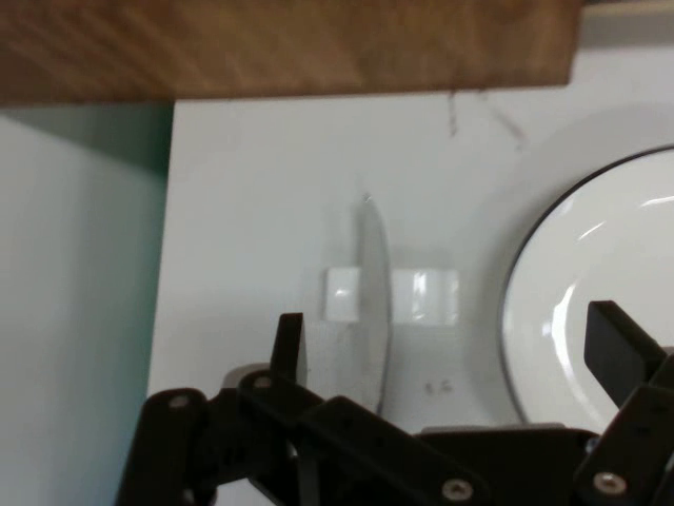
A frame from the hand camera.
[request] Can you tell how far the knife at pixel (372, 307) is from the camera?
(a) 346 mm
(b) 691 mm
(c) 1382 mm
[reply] (a) 346 mm
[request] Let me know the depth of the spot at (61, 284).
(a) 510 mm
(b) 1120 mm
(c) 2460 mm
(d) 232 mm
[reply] (a) 510 mm
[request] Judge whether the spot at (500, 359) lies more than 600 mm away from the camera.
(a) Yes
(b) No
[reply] (b) No
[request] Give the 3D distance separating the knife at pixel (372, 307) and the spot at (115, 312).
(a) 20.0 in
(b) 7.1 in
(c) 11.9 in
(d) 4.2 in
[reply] (c) 11.9 in
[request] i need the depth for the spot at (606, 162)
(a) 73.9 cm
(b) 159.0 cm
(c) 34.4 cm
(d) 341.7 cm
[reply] (c) 34.4 cm
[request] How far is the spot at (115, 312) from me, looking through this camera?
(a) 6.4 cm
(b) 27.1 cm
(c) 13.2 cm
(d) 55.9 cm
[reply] (d) 55.9 cm
